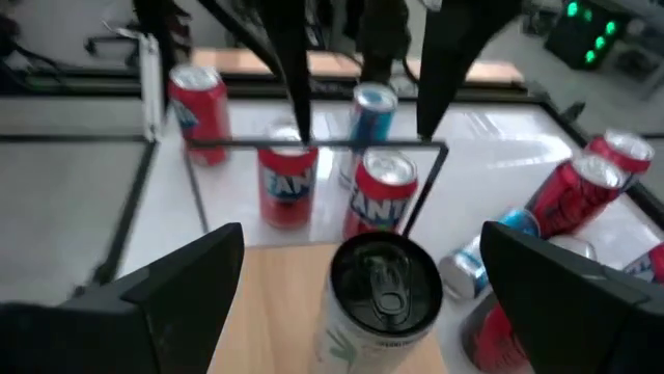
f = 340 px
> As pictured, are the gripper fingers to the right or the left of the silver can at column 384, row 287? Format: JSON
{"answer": "left"}
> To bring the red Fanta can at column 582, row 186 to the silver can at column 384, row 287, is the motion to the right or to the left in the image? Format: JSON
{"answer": "left"}
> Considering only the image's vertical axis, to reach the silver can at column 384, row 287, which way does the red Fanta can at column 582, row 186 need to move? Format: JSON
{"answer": "down"}
